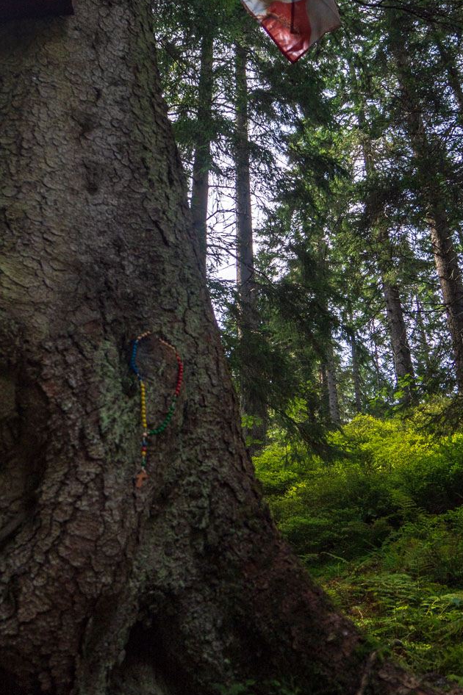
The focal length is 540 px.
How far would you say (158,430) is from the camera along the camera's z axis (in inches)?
82.7

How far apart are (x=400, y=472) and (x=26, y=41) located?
18.8 feet

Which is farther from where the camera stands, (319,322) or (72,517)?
(319,322)

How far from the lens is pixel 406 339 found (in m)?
12.8

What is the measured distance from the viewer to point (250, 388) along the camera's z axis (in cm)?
623

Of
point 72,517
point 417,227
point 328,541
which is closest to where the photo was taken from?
point 72,517

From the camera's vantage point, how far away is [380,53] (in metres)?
7.32

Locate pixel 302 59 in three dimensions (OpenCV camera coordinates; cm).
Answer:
(98, -397, 727)

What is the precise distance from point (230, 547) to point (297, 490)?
539 cm

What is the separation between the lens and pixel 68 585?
1.79 meters

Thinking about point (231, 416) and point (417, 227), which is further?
point (417, 227)

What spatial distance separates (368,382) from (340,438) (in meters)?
10.6

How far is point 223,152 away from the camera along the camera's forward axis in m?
7.87

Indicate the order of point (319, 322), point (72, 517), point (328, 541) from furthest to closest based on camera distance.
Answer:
point (319, 322), point (328, 541), point (72, 517)

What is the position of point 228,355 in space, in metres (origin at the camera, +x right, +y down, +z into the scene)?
(-0.04, 0.09, 6.00)

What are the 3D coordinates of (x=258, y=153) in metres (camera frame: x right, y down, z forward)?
(0.43, -3.10, 8.50)

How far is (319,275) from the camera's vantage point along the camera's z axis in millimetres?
8067

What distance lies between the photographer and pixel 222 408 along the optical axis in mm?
2398

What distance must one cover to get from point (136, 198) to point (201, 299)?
55 centimetres

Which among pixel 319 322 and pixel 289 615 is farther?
pixel 319 322

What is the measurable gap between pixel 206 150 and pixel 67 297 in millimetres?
5976

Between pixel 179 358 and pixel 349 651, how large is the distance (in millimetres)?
1269

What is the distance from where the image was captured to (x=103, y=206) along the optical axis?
2.33 metres
